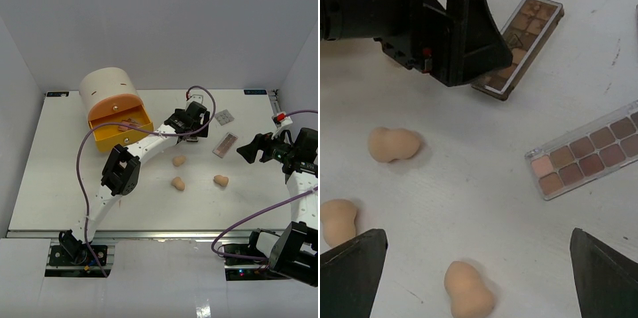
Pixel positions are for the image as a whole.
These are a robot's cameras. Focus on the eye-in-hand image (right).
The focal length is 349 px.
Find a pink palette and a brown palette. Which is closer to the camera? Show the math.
Pink palette: at (599, 148), depth ≈ 33.2 cm
Brown palette: at (519, 44), depth ≈ 39.2 cm
Depths: 33.2 < 39.2
Closer: pink palette
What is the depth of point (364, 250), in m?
0.126
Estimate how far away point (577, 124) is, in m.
0.351
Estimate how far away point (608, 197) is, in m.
0.320
